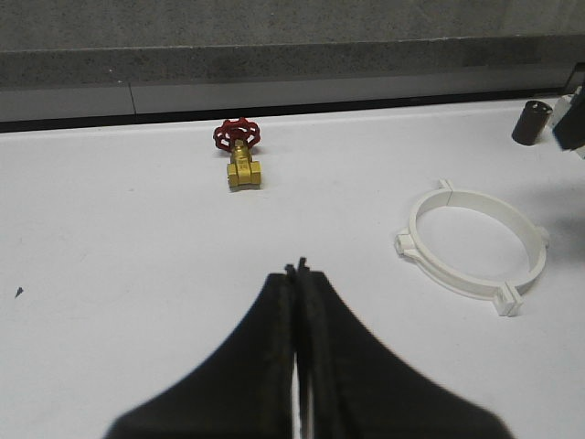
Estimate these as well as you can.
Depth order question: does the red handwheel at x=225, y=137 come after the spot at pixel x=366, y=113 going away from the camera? no
